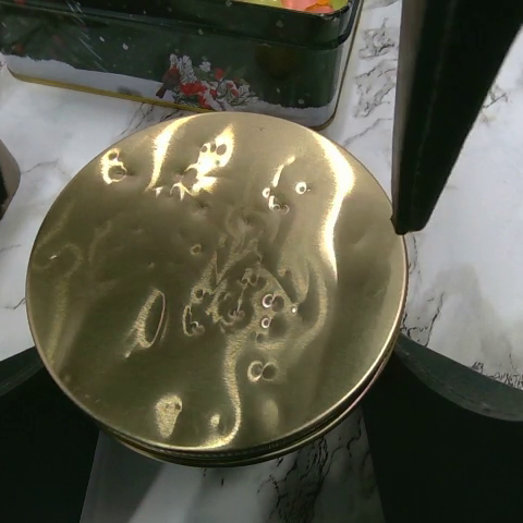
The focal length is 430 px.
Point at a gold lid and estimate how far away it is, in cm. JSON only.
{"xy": [216, 278], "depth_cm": 8.9}
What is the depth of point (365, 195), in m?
0.096
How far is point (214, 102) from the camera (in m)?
0.194
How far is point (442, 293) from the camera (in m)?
0.159
